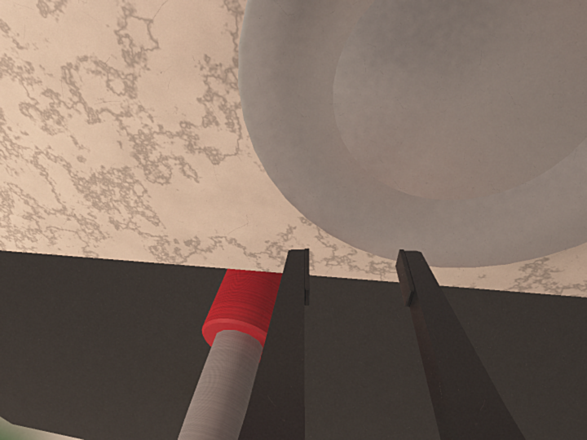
The hand is nearer to either the surface at <267, 97> or the surface at <19, 226>, and that one is the surface at <267, 97>.
In the left-right direction, the plate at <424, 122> is displaced from the claw by 54 millimeters to the right.
Along where the gripper points, the separation between its tips and the plate is 117 millimeters.
The side-to-side move that centers the gripper on the surface at <297, 92> is 22 millimeters to the left.
Along where the gripper points, the separation between its tips and the surface at <297, 92> is 124 millimeters.
